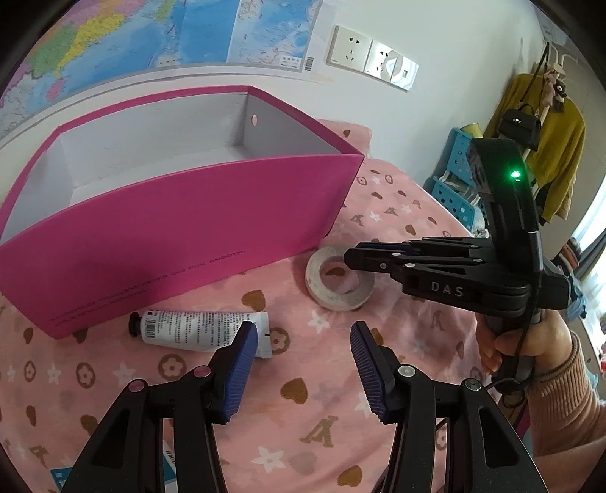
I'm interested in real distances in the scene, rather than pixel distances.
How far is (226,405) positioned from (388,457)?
133mm

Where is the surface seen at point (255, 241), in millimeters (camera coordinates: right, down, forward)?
(-36, -19, 172)

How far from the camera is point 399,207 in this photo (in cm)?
33.0

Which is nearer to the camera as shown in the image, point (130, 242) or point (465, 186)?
point (130, 242)

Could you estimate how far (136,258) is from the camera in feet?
0.38

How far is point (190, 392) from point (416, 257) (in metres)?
0.15

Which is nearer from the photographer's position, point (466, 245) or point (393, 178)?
point (466, 245)

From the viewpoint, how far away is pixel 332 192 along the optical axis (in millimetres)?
177

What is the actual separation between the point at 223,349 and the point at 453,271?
136mm

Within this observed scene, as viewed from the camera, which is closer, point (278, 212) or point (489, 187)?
point (489, 187)

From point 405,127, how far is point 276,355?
2.053ft

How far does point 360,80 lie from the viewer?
1.137 ft

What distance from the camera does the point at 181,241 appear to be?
13.0cm

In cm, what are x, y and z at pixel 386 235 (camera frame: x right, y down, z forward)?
(10.1, -3.8, 27.3)

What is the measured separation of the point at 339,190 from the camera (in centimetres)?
18.1

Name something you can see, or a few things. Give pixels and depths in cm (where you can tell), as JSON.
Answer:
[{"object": "black cap", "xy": [134, 324], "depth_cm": 12.5}, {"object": "blue crate", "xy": [458, 170], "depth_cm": 64.8}, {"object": "open magenta box", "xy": [189, 219], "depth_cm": 12.1}, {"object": "small blue-and-white carton", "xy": [170, 463]}, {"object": "white tape roll", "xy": [318, 288], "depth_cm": 19.4}]

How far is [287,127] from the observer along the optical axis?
22.7cm

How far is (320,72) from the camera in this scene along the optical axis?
0.31m
